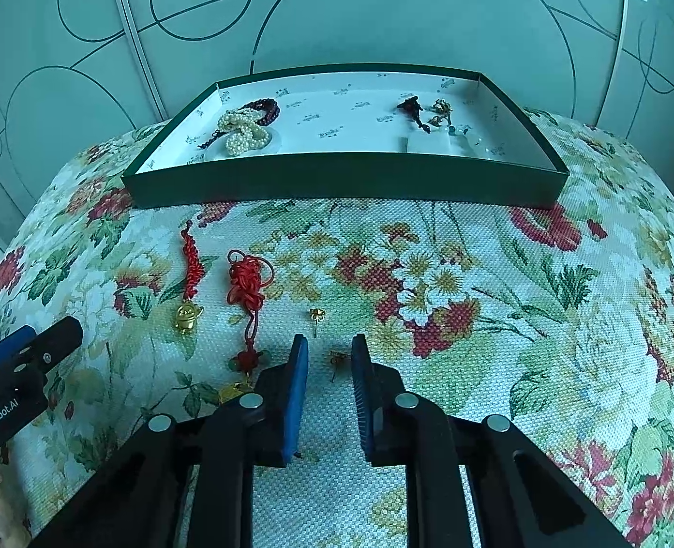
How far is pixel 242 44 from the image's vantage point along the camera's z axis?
0.291 m

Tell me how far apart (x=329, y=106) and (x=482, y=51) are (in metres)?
0.231

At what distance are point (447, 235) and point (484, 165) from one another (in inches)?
1.96

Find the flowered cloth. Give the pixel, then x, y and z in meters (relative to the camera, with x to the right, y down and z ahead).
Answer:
[500, 326], at (0.081, 0.026, 0.132)

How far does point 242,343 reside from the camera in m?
0.138

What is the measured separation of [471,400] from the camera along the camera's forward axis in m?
0.113

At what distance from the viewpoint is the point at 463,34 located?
26.1cm

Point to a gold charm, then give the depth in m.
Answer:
(187, 318), 0.140 m

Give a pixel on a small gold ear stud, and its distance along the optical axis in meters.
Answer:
(337,360), 0.130 meters

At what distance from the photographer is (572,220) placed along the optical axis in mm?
170

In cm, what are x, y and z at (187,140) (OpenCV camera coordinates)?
(-15.7, -14.1, 26.5)

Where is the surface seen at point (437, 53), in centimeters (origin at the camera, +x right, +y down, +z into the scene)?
(13.1, -28.2, 29.0)

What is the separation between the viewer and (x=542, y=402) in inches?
4.16

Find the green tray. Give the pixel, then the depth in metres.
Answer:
[345, 181], 0.179 metres

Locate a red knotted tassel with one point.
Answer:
(246, 282)

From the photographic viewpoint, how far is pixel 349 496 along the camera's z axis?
0.307ft

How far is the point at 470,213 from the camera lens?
7.02 inches

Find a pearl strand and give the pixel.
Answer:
(243, 130)

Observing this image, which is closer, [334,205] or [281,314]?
[281,314]

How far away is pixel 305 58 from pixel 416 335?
364 millimetres

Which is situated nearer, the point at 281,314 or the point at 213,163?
the point at 281,314

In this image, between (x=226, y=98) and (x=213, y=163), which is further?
(x=226, y=98)

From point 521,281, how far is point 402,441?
0.403 ft
